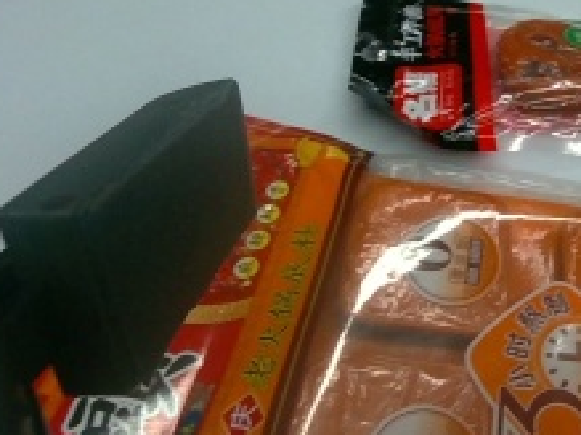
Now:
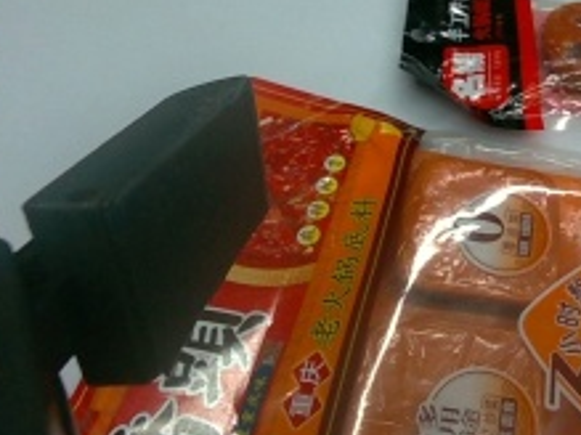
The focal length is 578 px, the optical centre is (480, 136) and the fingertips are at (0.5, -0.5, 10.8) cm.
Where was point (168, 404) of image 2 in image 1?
out of view
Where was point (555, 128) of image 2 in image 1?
[509, 149]
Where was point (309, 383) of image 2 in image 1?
[239, 429]
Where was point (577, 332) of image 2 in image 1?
[527, 364]
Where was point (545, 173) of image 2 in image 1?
[496, 196]
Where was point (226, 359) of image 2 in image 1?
[151, 406]
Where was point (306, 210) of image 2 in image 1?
[245, 241]
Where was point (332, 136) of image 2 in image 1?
[276, 161]
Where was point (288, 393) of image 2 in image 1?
out of view
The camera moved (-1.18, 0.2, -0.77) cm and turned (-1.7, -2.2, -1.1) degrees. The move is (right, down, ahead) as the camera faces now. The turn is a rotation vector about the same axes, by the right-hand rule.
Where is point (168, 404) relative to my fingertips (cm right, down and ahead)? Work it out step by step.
Same point in image 1: out of view, so can't triangulate
Depth ~ 17.8 cm
Right of the camera ~ -9.7 cm
Down from the camera ~ 8.4 cm
Offset = (right, down, depth) - fingertips = (-9.7, 8.4, 17.8) - (0.5, -0.5, 10.8) = (-10.2, 8.9, 7.0) cm
Is that point where the fingertips would close? no
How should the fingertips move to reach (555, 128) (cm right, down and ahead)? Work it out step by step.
Same point in image 1: (509, 149)
Lens distortion: small
With the camera's turn undone = (509, 149) rotated by (1.7, 2.2, 1.1) degrees = (531, 133)
Parallax in x = 531 - 555 = -24 px
Pixels from centre = 531 - 480 = 51 px
Depth = (focal length * move right - pixels from centre * move ahead) / parallax = (578 * (-1.18) - 51 * (-0.77)) / (-24) = (-682.04 - (-39.27)) / (-24) = -642.77 / (-24) = 26.8 cm
Right of the camera = (x - centre x) * depth / focal length = (555 - 480) * 26.8 / 578 = 3.5 cm
Down from the camera = (y - centre y) * depth / focal length = (128 - 136) * 26.8 / 578 = -0.4 cm
Offset = (right, down, depth) - fingertips = (3.5, -0.4, 26.8) - (0.5, -0.5, 10.8) = (3.0, 0.1, 16.0) cm
Is that point where the fingertips would close? no
